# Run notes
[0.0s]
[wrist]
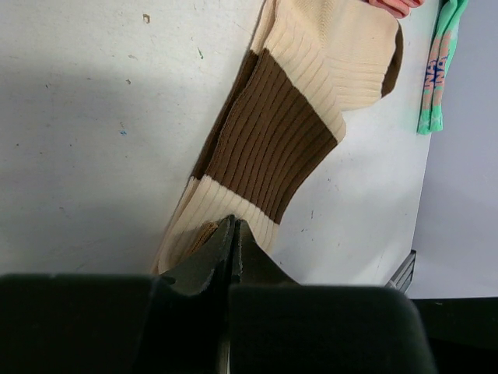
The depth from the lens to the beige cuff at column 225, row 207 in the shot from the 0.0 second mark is 0.146 m.
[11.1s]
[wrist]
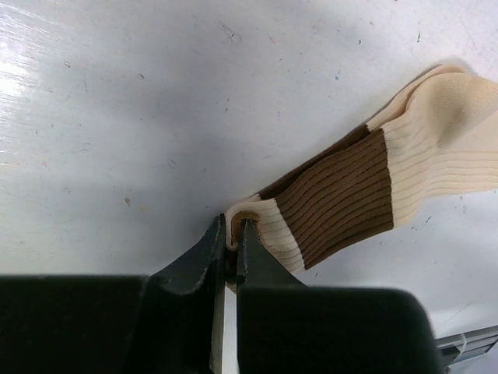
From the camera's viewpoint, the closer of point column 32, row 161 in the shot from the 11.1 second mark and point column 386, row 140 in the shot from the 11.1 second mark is point column 32, row 161 in the shot from the 11.1 second mark.
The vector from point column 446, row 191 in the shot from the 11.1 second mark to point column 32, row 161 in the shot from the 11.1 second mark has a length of 0.243 m.
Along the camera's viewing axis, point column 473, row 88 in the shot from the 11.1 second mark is 0.163 m out.
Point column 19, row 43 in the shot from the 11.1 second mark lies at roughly 0.088 m from the camera.
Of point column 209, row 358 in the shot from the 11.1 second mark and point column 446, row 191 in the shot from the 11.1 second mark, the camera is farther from point column 446, row 191 in the shot from the 11.1 second mark.
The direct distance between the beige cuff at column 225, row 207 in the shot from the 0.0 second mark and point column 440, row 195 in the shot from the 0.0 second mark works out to 0.594 m.
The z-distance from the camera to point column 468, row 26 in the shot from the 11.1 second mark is 0.152 m.
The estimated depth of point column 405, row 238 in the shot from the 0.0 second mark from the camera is 0.539 m.
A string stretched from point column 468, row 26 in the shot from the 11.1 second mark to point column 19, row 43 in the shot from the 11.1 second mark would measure 0.193 m.
